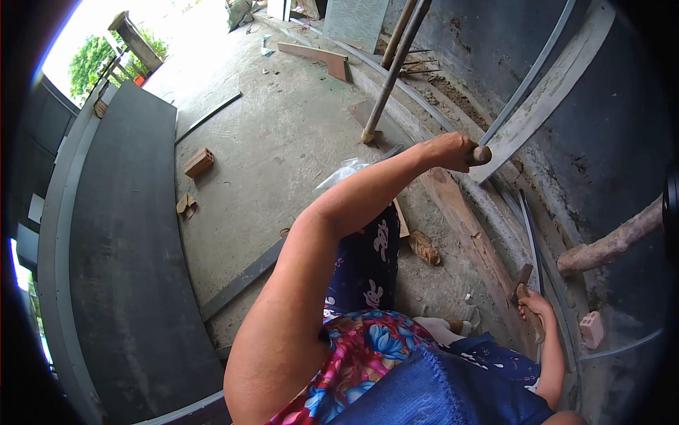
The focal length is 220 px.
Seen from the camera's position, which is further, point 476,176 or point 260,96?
point 260,96

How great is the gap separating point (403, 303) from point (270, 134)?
0.87 metres

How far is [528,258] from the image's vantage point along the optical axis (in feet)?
1.66

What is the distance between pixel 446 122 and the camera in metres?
0.66

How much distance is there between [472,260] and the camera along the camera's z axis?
64.1 cm

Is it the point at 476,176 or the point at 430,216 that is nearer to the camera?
the point at 476,176

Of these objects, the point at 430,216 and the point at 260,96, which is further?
the point at 260,96

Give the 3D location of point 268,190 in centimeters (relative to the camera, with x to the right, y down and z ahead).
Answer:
(-30.8, -9.0, 82.8)

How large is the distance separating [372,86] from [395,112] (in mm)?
160

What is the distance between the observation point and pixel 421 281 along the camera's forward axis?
26.02 inches

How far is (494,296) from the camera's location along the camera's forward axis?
559 millimetres

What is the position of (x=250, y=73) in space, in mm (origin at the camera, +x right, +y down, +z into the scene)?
(-606, -881, 1067)

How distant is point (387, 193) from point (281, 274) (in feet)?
0.65

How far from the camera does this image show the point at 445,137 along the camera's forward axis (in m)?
0.35

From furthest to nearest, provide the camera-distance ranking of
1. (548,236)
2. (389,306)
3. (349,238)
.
(548,236), (389,306), (349,238)

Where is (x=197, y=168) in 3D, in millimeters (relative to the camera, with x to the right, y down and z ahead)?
(-722, -218, 869)

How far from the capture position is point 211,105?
1033 millimetres

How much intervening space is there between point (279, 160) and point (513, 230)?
0.90 meters

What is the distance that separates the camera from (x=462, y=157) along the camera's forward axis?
350mm

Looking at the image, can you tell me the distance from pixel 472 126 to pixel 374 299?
0.68 m

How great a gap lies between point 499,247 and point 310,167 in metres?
0.77

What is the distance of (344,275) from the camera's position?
391 mm

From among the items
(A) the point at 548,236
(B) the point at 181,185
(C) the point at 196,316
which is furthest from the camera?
(B) the point at 181,185
